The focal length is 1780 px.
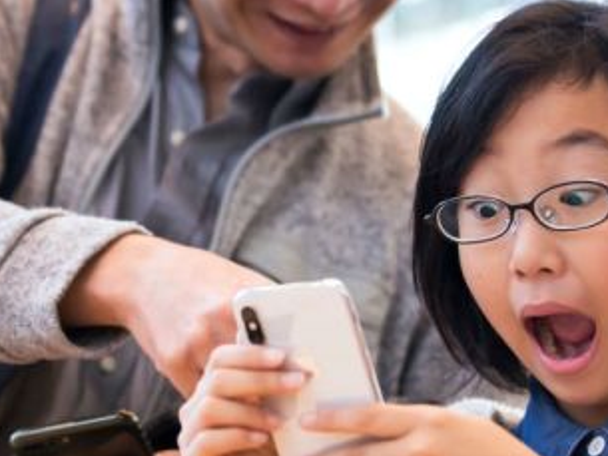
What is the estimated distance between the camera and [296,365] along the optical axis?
128 cm

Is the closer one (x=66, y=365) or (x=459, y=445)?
(x=459, y=445)

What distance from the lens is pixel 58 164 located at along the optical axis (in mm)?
1950

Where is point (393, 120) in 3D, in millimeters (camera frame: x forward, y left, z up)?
(2087, -105, 126)

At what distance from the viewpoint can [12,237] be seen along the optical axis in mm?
1667

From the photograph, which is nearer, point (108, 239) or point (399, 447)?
point (399, 447)

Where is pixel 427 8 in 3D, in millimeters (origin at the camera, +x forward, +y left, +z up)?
(4466, -310, 550)

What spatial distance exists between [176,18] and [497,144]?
24.0 inches

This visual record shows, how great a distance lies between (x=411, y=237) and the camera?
1826 mm

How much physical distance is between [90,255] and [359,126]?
1.74ft

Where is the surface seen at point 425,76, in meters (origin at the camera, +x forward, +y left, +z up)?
(4.16, -0.28, 0.35)

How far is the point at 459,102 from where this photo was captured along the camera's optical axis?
1.62 meters

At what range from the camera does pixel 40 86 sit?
199 centimetres

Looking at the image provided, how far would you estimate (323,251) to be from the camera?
6.37 ft

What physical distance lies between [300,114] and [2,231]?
0.45 meters

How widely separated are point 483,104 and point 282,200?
41cm

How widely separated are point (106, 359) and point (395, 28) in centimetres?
289

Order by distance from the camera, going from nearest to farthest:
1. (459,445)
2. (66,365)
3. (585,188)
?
1. (459,445)
2. (585,188)
3. (66,365)

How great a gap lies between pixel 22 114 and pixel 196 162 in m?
0.21

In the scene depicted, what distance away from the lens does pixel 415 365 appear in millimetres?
1928

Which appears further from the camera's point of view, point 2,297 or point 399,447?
point 2,297

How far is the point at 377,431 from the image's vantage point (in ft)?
3.80

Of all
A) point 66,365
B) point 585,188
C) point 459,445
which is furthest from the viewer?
point 66,365
